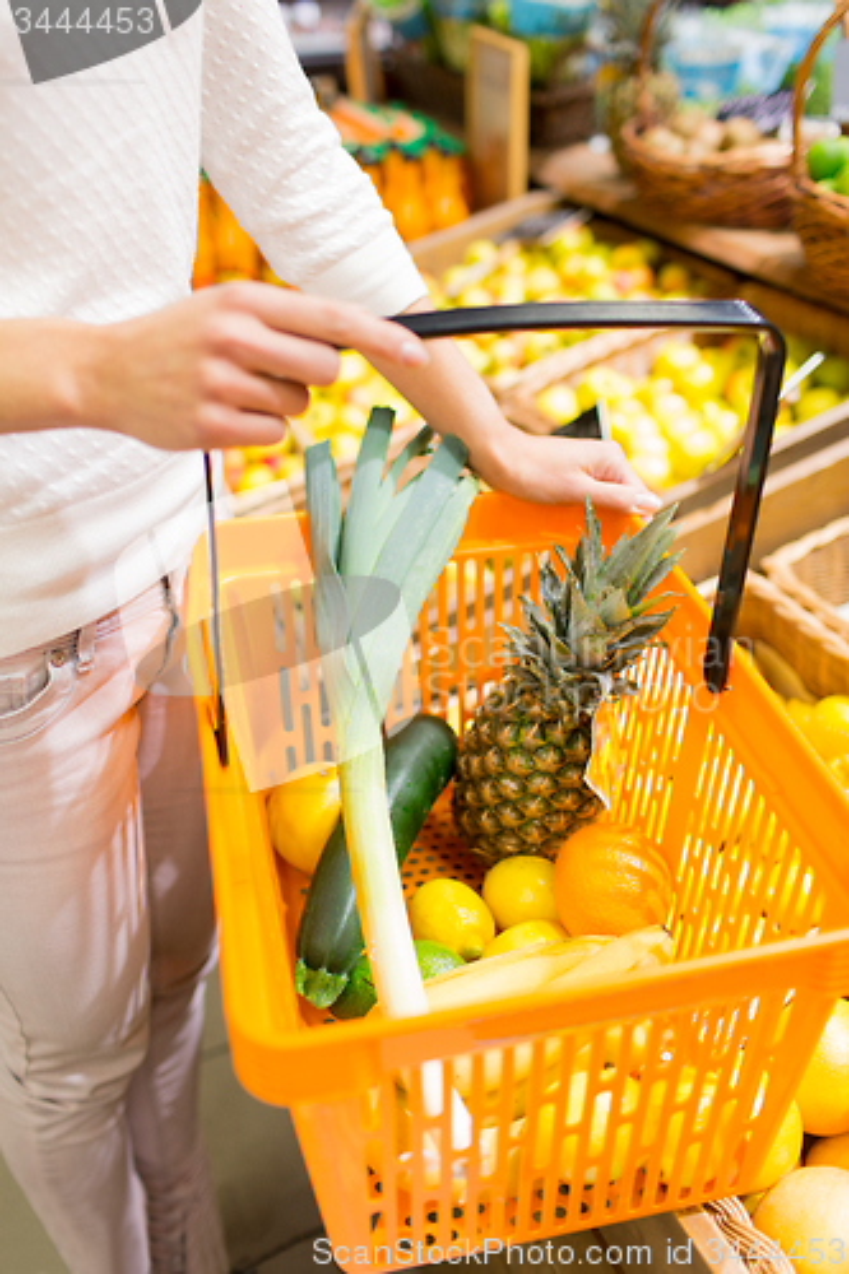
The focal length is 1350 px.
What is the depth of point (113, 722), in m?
0.859
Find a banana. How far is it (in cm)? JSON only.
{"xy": [506, 974], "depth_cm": 78.8}
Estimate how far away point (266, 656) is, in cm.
95.5
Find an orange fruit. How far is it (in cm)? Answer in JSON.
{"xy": [610, 880], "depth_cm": 85.7}
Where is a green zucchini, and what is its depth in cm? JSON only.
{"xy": [335, 872], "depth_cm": 86.5}
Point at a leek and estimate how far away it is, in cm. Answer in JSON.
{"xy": [370, 658], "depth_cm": 82.5}
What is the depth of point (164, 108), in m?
0.767
